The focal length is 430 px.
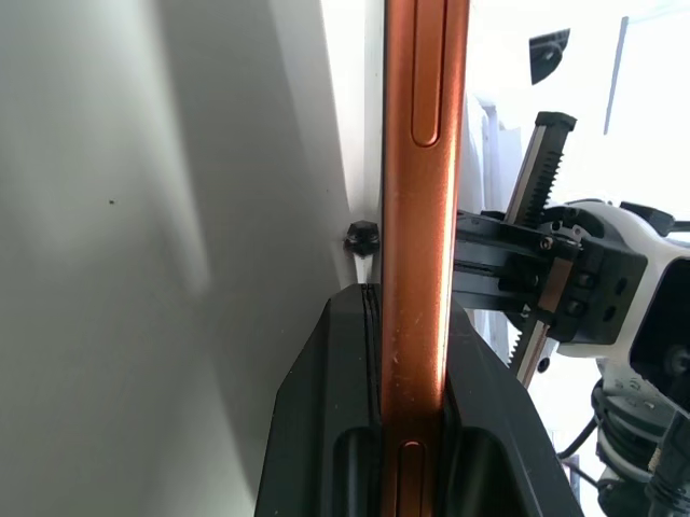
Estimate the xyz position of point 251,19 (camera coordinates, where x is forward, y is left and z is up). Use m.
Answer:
(0.099, 0.022, 0.057)

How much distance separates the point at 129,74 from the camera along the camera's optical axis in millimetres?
74

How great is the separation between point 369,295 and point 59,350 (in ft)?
0.176

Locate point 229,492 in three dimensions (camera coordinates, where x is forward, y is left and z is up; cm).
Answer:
(8.6, 2.4, -4.8)

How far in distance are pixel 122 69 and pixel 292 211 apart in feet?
0.155

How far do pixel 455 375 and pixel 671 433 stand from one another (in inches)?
4.51

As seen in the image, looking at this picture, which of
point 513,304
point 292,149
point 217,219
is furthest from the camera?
point 513,304

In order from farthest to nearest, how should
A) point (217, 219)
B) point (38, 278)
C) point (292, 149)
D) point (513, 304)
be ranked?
1. point (513, 304)
2. point (292, 149)
3. point (217, 219)
4. point (38, 278)

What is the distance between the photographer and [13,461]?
60 millimetres

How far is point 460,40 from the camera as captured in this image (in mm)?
58

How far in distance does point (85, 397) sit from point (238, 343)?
30 mm

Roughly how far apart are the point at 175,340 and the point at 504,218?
0.475 feet

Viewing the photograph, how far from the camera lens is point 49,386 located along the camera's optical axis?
6.4cm

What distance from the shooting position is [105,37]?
7.0 centimetres

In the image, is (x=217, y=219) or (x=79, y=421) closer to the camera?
(x=79, y=421)

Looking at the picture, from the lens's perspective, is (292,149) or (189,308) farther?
(292,149)

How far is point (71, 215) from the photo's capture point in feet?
0.216

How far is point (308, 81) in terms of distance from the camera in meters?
0.117

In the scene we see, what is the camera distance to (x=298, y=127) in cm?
11.1

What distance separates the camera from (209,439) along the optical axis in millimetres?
83

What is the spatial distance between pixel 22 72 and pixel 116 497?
0.068 m

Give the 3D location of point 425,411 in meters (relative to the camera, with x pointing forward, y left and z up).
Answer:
(0.061, -0.011, -0.022)
